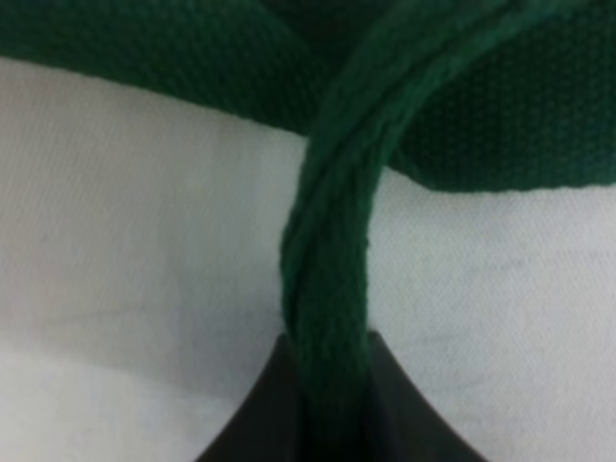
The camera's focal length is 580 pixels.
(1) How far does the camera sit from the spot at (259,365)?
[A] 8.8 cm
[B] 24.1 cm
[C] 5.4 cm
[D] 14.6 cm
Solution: [D] 14.6 cm
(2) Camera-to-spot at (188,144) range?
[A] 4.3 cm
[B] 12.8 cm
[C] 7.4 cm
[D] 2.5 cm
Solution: [B] 12.8 cm
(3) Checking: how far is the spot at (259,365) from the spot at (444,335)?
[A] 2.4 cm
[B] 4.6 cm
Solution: [B] 4.6 cm
